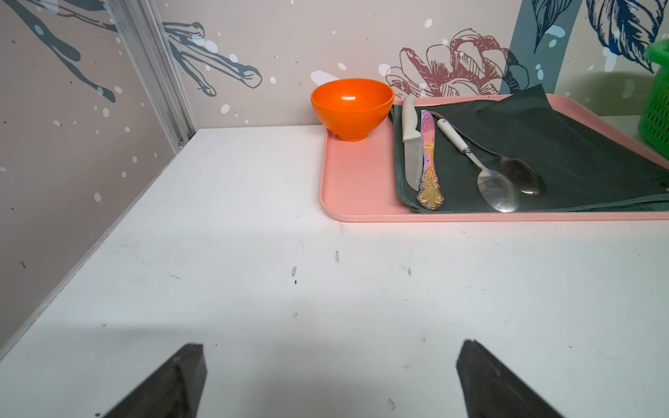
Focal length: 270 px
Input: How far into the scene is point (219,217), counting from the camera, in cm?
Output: 28.9 cm
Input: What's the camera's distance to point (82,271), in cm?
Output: 24.7 cm
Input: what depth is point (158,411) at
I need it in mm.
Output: 72 mm
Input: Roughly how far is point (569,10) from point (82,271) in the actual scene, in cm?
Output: 66.5 cm
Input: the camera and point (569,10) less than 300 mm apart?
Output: no
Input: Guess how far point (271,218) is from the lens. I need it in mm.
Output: 283 mm
